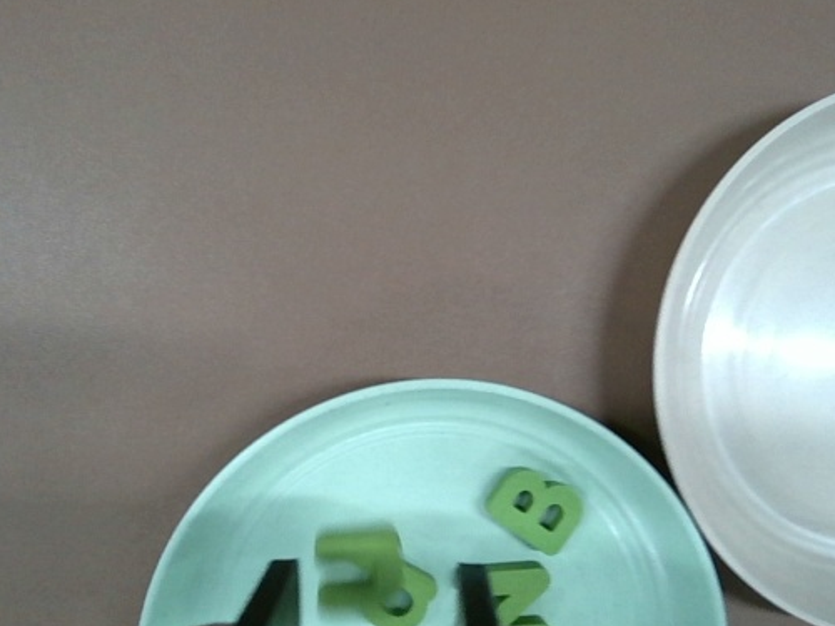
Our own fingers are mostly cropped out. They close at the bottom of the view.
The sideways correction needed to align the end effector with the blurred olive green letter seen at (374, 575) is 0.5 cm to the left.
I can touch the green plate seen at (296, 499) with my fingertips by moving 3.2 cm to the left, 1.2 cm up and 6.3 cm forward.
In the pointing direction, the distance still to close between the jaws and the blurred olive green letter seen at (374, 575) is 6.3 cm.
